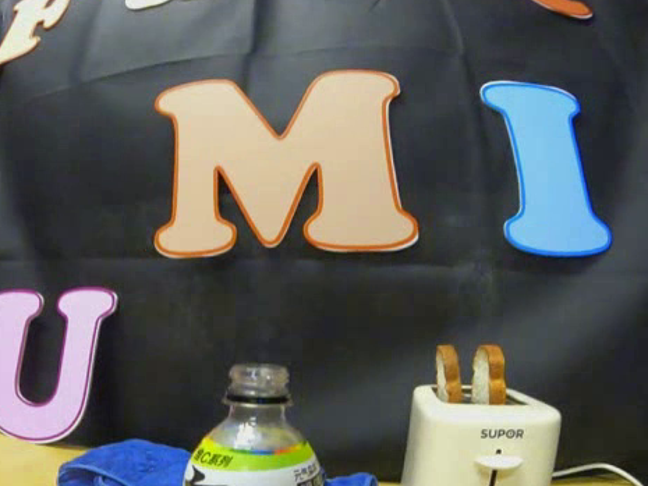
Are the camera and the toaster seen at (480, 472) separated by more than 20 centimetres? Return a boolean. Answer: true
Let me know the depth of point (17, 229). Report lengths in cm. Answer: The photo places point (17, 229) at a depth of 64.6 centimetres.
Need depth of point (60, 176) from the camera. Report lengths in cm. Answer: The distance from the camera to point (60, 176) comes out to 67.8 centimetres.
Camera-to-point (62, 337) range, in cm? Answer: Looking through the camera, point (62, 337) is about 61.8 centimetres away.
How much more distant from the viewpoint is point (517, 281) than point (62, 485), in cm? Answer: Along the viewing axis, point (517, 281) lies beyond point (62, 485) by 17.3 centimetres.
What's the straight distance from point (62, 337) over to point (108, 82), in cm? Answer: The distance separating point (62, 337) and point (108, 82) is roughly 54.2 centimetres.
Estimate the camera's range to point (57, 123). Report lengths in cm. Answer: Seen from the camera, point (57, 123) lies at a depth of 70.3 centimetres.
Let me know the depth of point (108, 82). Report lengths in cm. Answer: From where the picture was taken, point (108, 82) is about 72.8 centimetres away.
